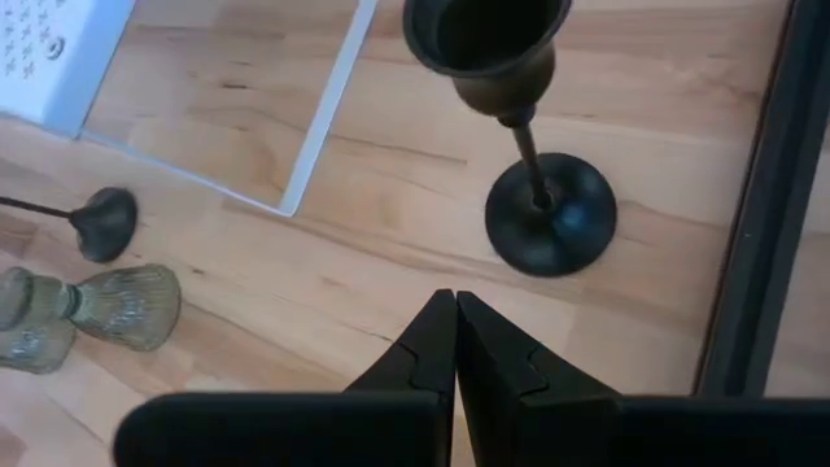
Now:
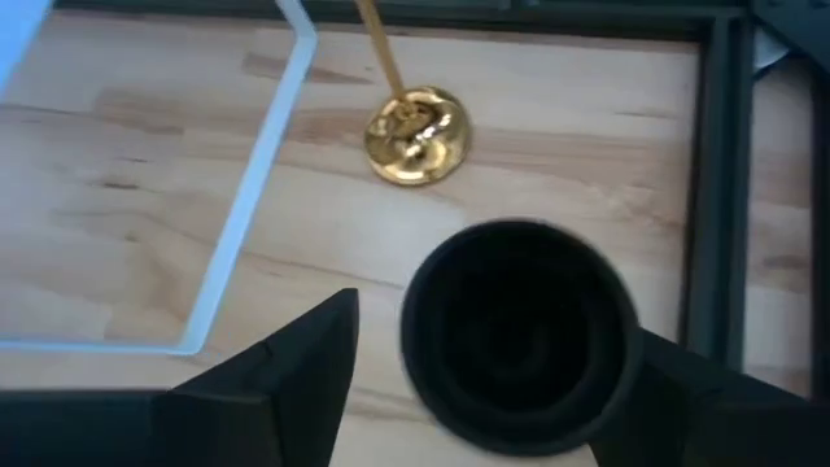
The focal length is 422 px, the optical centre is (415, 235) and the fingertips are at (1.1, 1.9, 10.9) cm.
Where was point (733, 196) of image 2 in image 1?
[821, 58]
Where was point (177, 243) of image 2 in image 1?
[278, 131]
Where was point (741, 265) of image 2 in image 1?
[820, 127]
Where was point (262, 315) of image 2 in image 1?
[344, 186]
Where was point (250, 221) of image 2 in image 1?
[337, 108]
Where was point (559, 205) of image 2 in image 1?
[627, 82]
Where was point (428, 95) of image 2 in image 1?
out of view
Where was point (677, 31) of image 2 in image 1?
out of view
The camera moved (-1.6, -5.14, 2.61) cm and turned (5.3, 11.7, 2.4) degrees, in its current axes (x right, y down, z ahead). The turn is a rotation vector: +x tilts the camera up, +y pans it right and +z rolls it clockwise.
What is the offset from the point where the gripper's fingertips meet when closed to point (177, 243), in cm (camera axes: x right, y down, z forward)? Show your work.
Same point in image 1: (278, 131)
Lens distortion: small
Without the rotation = (278, 131) rotated by (-5.3, -11.7, -2.4) degrees = (174, 172)
Shift in y = 172 − 243 = -71 px
Pixels from centre = 172 − 235 = -63 px
Depth = (focal length × move down − pixels from centre × move ahead) / shift = (422 × (-5.14) − (-63) × 2.61) / (-71) = (-2169.08 − (-164.43)) / (-71) = -2004.65 / (-71) = 28.2 cm
Right of the camera = (x − centre x) × depth / focal length = (177 − 415) × 28.2 / 422 = -15.9 cm
Down from the camera = (y − centre y) × depth / focal length = (243 − 235) × 28.2 / 422 = 0.5 cm
From the fingertips = (right, down, depth) − fingertips = (-15.9, 0.5, 28.2) − (1.1, 1.9, 10.9) = (-17.0, -1.4, 17.3) cm
Would closing now pinch that exact spot? no
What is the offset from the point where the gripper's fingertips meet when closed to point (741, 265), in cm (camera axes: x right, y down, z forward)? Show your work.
Same point in image 1: (820, 127)
Lens distortion: small
Without the rotation = (820, 127) rotated by (-5.3, -11.7, -2.4) degrees = (671, 168)
Shift in y = 168 − 265 = -97 px
Pixels from centre = 168 − 235 = -67 px
Depth = (focal length × move down − pixels from centre × move ahead) / shift = (422 × (-5.14) − (-67) × 2.61) / (-97) = (-2169.08 − (-174.87)) / (-97) = -1994.21 / (-97) = 20.6 cm
Right of the camera ≈ 16.1 cm
Down from the camera ≈ 1.5 cm
From the fingertips = (right, down, depth) − fingertips = (16.1, 1.5, 20.6) − (1.1, 1.9, 10.9) = (15.0, -0.4, 9.7) cm
Would closing now pinch that exact spot? no
